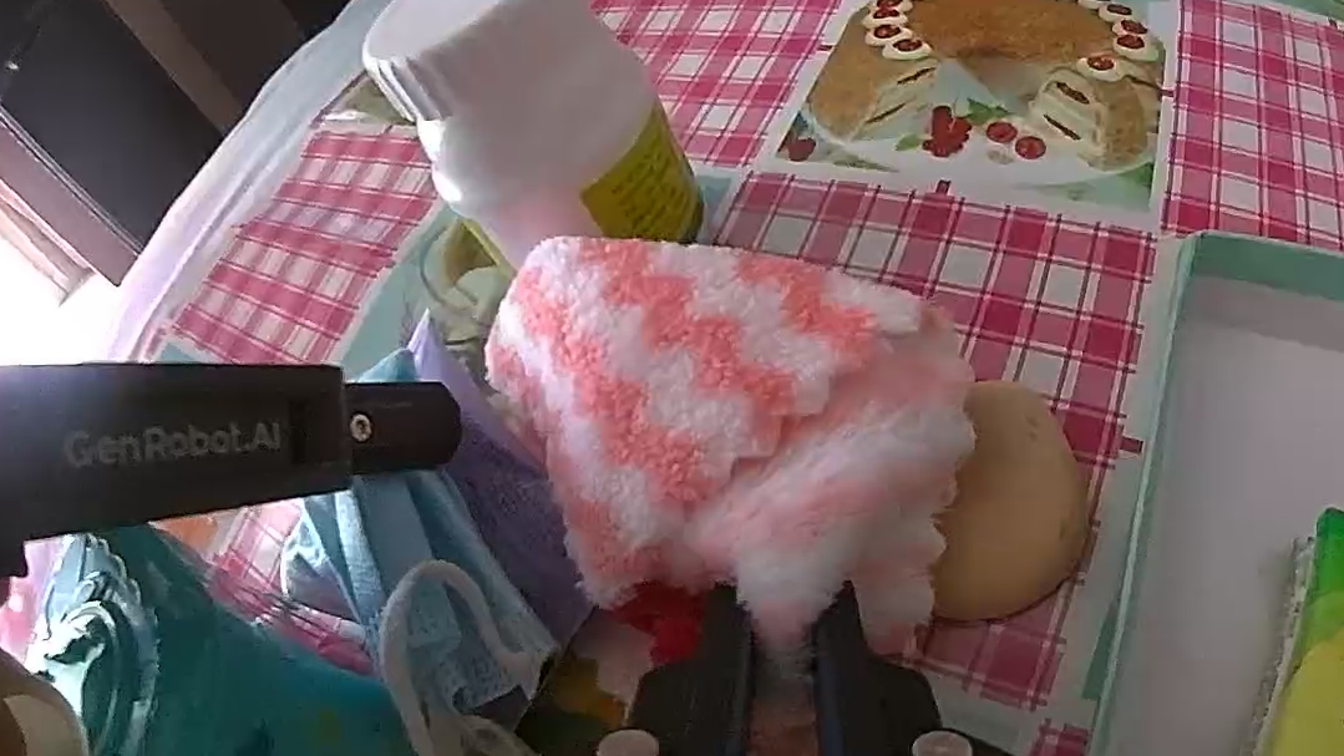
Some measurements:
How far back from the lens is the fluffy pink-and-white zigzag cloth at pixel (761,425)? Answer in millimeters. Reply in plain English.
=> Its depth is about 119 mm.
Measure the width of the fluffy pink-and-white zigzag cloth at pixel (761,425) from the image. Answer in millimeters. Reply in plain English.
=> I'd say 57 mm.
